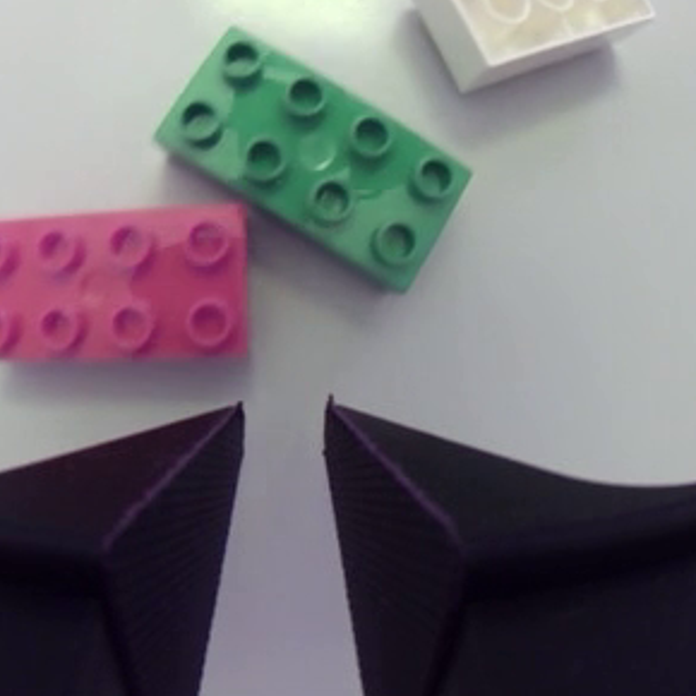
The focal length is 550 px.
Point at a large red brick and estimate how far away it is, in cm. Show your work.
Location: (109, 284)
Opposite edges: (105, 211), (111, 358)
Size in the image = sqrt((111 - 105)^2 + (358 - 211)^2) = 147 px
Physical size ≈ 3.0 cm
Depth = focal length * physical size / size in the image = 550 * 3.0 / 147 = 11.2 cm
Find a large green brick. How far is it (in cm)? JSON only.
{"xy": [315, 154], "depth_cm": 11.2}
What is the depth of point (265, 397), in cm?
13.0
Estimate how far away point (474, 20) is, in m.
0.112
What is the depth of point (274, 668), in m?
0.128
